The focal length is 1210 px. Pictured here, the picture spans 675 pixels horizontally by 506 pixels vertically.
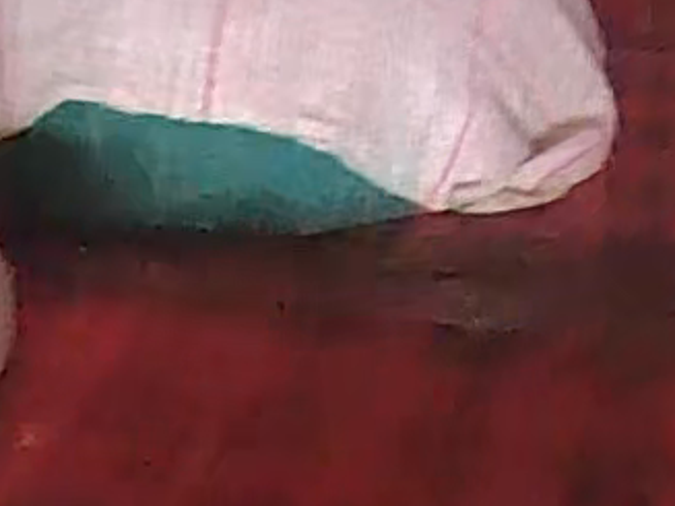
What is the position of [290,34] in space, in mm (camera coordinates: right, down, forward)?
(-26, -119, 651)

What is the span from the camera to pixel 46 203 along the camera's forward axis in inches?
26.13

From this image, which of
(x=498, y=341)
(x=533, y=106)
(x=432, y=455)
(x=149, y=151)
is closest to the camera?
(x=432, y=455)

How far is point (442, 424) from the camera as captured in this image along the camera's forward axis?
0.515 meters

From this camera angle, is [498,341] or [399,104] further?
[399,104]

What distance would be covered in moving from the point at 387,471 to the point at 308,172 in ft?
0.688

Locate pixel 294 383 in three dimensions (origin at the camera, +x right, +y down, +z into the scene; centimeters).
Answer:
(-1.9, 5.6, 52.2)

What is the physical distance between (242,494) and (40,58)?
28.9cm

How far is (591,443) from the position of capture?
20.14 inches

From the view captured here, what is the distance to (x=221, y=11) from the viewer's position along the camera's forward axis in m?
0.646

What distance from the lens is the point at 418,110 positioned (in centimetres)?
67.5

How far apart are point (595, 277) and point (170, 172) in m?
0.231

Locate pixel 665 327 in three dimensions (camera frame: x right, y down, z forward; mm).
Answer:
(157, 36, 579)

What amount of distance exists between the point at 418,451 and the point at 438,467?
11mm

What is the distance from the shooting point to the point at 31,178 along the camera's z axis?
25.98 inches

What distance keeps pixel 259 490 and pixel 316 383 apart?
60 mm

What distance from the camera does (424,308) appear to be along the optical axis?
58.2cm

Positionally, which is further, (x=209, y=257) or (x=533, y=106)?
(x=533, y=106)

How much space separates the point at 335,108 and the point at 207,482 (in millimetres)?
244

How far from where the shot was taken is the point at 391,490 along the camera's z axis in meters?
0.491

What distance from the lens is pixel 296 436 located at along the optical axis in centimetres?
50.1

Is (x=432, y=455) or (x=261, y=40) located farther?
(x=261, y=40)

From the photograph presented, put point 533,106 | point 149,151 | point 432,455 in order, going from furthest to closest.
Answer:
point 533,106, point 149,151, point 432,455
